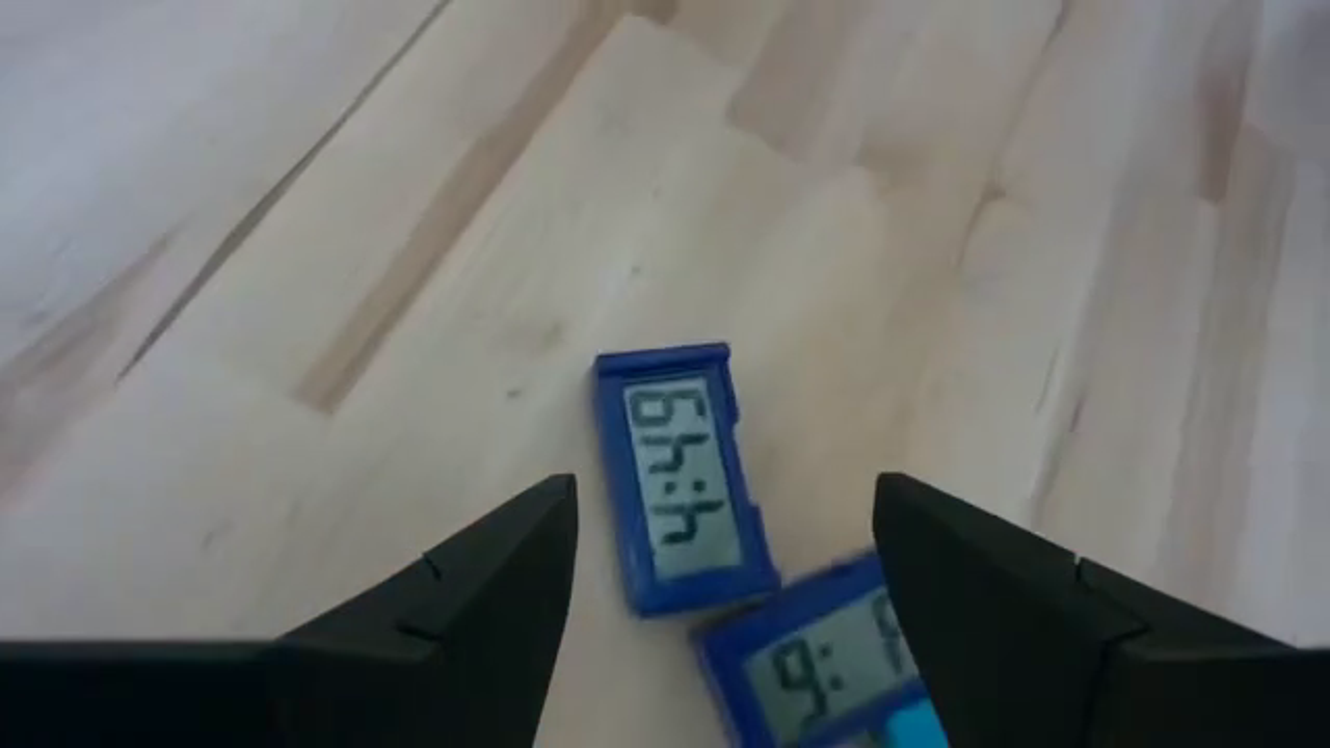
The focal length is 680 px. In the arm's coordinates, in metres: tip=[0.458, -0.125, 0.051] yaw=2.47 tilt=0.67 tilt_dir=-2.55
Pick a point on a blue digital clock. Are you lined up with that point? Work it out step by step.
Blue digital clock: at (695, 557)
Spot straight below the gripper: (662, 523)
Error right in the picture ~ 0.008 m
Error up in the picture ~ -0.008 m
Picture right, in the arm's axes = (cos(yaw), sin(yaw)) = (cos(2.47), sin(2.47)) = (-0.783, 0.622)
Picture up, in the arm's axes = (-sin(yaw), cos(yaw)) = (-0.622, -0.783)
Move = error right * picture right + error up * picture up = 0.008 * (-0.783, 0.622) + (-0.008) * (-0.622, -0.783) = (-0.001, 0.011) m
New position = tip + move = (0.458, -0.125) + (-0.001, 0.011) = (0.457, -0.114) m
Length of the move = sqrt((-0.001)**2 + 0.011**2) = 0.011 m
Lined up (within 0.02 m)? 0.011 < 0.02, so yes
